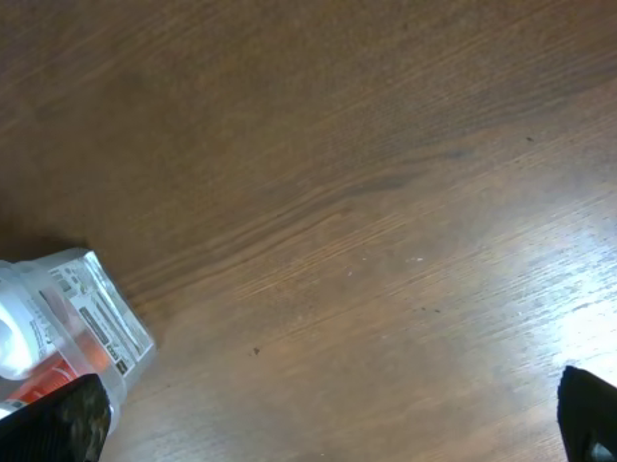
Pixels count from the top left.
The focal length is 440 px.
**Question:** Left of the end effector or right of it, where's the container at <59, 293>?
**Answer:** Left.

